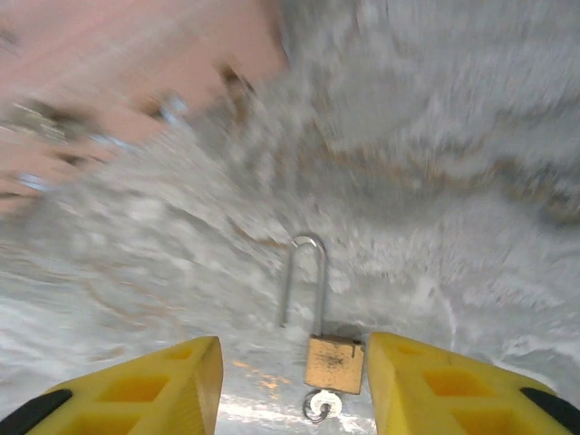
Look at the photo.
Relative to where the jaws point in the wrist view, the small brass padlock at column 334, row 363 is 3 inches down.
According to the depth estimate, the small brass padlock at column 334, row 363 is 7 inches from the camera.
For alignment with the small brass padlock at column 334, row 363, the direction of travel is right.
